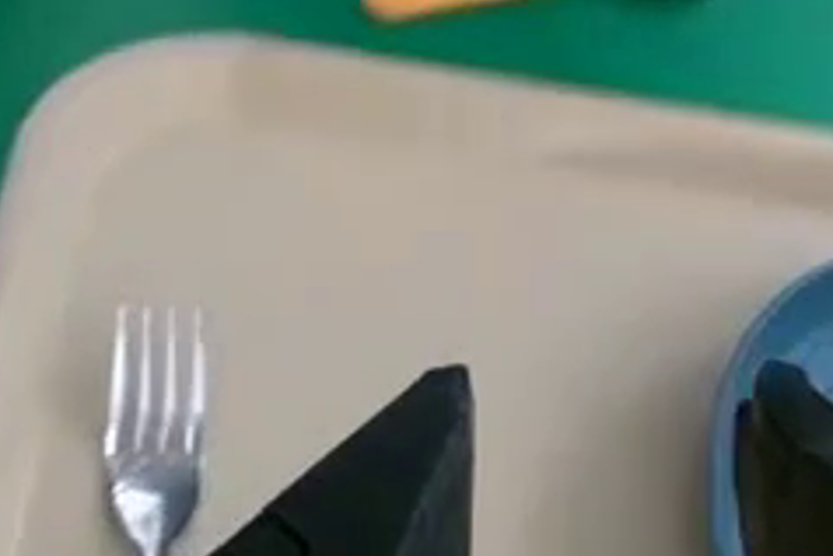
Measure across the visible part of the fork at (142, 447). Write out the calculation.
Physical span: about 2.5 cm
Endpoints: (102, 444), (199, 452)
Apparent span = sqrt((199 - 102)^2 + (452 - 444)^2) = 97 px
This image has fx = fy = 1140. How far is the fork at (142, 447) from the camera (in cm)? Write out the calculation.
Distance from the camera = focal length * physical span / apparent span = 1140 * 2.5 / 97 = 29.4 cm
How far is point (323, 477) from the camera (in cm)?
8.1
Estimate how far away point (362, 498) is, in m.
0.077
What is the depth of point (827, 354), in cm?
37.6
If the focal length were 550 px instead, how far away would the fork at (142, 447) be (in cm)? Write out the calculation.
Distance from the camera = focal length * physical span / apparent span = 550 * 2.5 / 97 = 14.2 cm
